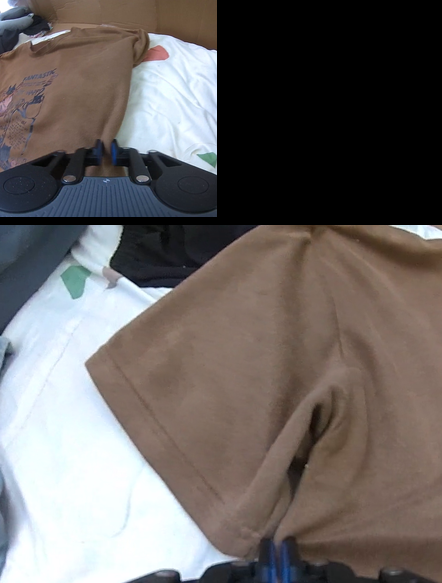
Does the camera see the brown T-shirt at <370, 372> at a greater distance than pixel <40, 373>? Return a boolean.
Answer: False
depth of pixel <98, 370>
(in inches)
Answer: 8.1 inches.
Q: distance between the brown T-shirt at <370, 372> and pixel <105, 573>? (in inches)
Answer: 7.4 inches.
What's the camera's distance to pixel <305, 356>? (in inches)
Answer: 7.6 inches.
